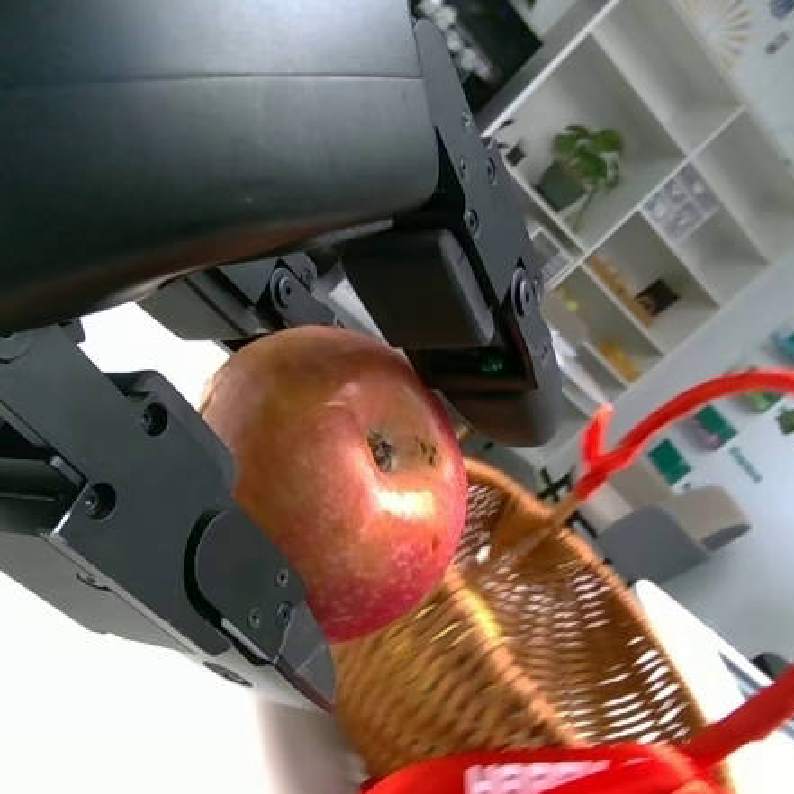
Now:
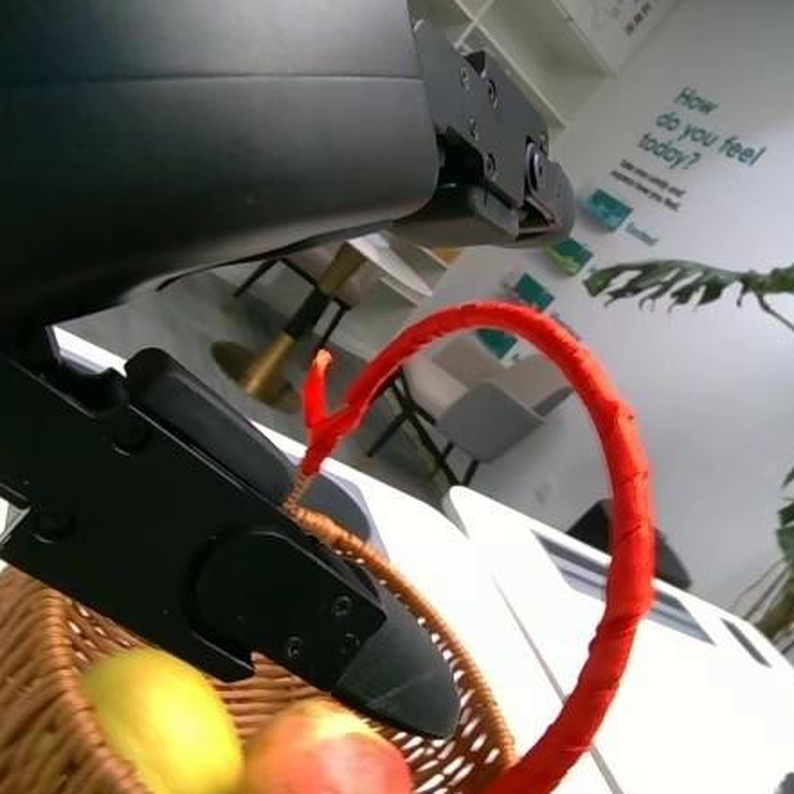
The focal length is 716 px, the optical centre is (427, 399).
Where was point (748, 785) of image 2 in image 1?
out of view
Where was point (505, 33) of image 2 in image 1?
[719, 171]
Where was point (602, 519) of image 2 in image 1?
[766, 668]
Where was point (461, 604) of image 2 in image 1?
hidden
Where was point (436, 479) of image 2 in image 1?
hidden
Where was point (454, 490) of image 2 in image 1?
[641, 582]
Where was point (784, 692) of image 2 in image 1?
out of view
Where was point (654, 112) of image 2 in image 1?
out of view
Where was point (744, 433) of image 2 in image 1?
out of view
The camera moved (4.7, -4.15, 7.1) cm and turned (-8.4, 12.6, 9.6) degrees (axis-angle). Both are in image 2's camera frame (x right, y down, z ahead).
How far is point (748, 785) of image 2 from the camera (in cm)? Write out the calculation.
In image 1: out of view, so can't triangulate
Depth ~ 64.0 cm
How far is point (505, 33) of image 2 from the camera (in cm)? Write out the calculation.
In image 1: (719, 171)
Lens distortion: small
Corrected for the turn = (719, 171) rotated by (8.4, -12.6, -9.6) degrees = (511, 32)
Disparity in x = 511 - 505 = 6 px, too small to triangulate
Depth ~ 374.1 cm
